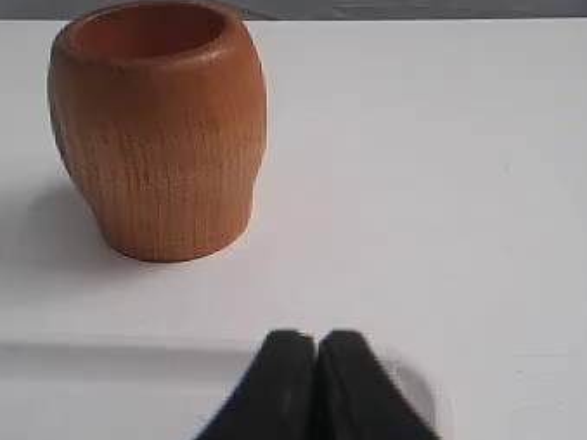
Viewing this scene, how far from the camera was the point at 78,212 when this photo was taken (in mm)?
467

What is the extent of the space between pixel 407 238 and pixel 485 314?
6.7 centimetres

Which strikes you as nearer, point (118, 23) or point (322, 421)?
point (322, 421)

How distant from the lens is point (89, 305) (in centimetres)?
40.5

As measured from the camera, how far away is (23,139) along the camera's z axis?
0.53m

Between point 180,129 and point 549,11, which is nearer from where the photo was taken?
point 180,129

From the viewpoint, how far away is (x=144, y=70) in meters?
0.37

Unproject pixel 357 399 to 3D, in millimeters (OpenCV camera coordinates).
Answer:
(7, 20, 95)

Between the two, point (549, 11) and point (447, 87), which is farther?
point (549, 11)

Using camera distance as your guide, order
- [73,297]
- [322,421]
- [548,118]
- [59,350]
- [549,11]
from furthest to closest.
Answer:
[549,11]
[548,118]
[73,297]
[59,350]
[322,421]

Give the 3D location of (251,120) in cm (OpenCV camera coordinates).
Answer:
(-2.0, -4.8, 41.0)

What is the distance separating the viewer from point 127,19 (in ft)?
1.41

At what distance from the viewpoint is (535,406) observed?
0.35 meters

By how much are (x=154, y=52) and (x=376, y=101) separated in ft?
0.61

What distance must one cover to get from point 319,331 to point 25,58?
365mm

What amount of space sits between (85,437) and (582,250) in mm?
258

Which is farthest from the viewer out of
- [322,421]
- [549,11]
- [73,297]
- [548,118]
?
[549,11]

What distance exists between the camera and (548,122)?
545 millimetres

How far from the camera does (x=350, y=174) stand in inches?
19.60

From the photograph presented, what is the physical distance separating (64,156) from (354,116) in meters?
0.21

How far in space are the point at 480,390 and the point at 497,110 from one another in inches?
9.98

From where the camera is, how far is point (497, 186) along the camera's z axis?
0.49m

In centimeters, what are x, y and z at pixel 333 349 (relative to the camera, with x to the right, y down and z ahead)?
(0.5, 1.7, 11.1)
